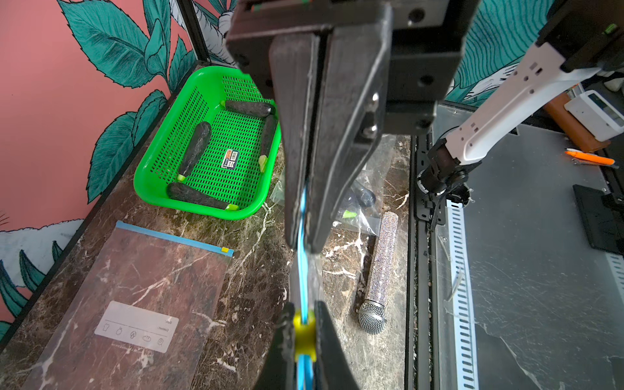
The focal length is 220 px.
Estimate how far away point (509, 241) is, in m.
0.513
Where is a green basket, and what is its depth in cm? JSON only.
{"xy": [239, 186], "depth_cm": 54.0}
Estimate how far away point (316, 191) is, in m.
0.085
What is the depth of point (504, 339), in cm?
42.7
